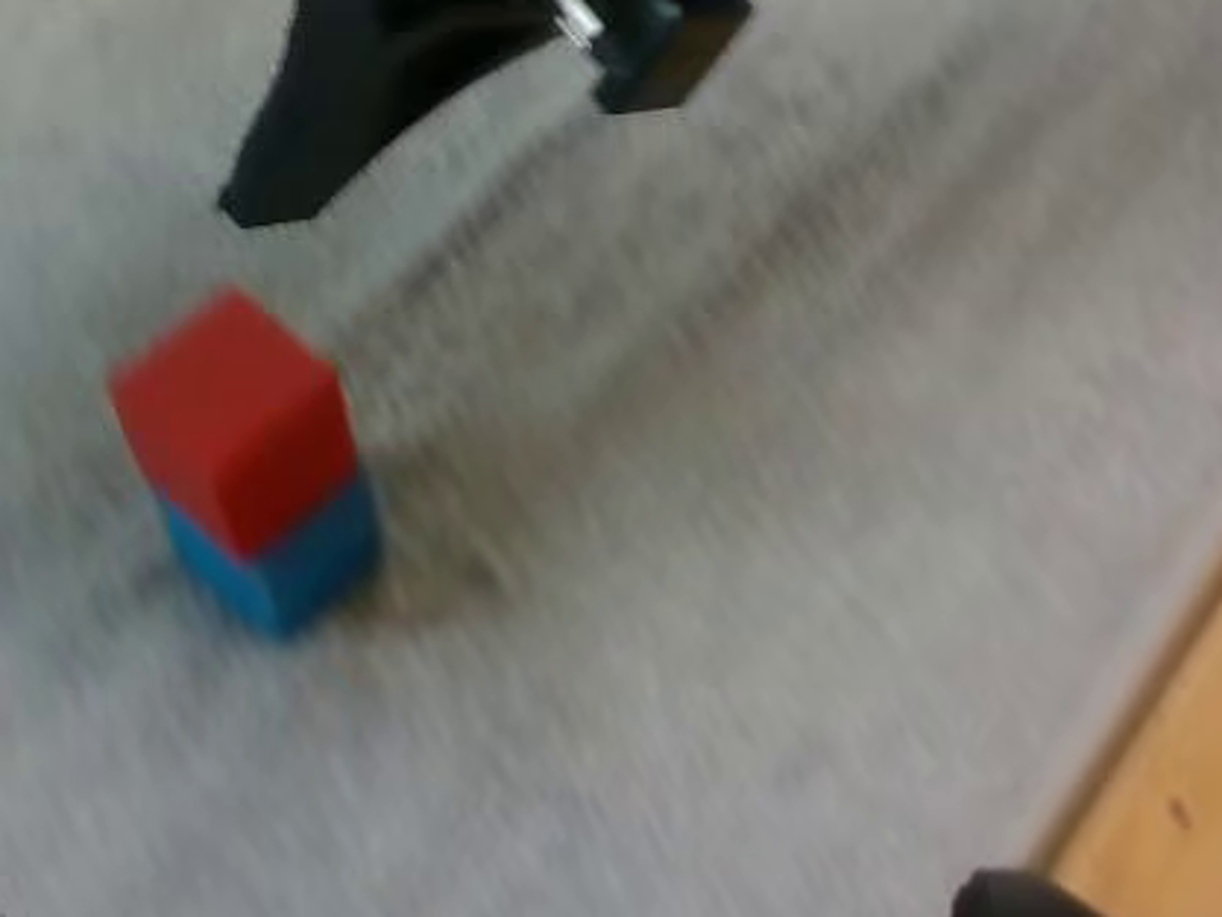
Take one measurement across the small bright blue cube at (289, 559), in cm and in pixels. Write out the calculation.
Physical size ~ 4.8 cm
Opposite edges: (190, 572), (380, 549)
Size in the image = sqrt((380 - 190)**2 + (572 - 549)**2) = 191 px
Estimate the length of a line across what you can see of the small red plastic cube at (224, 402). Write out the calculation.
Physical size ~ 5.4 cm
Opposite edges: (171, 331), (309, 513)
Size in the image = sqrt((309 - 171)**2 + (513 - 331)**2) = 228 px
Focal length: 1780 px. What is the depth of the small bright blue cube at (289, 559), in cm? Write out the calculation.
Depth = focal length * physical size / size in the image = 1780 * 4.8 / 191 = 44.7 cm
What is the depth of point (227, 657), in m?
0.451
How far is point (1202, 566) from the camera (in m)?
0.437
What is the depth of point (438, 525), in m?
0.465
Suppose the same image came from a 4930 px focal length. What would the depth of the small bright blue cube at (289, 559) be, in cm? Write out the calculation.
Depth = focal length * physical size / size in the image = 4930 * 4.8 / 191 = 123.9 cm
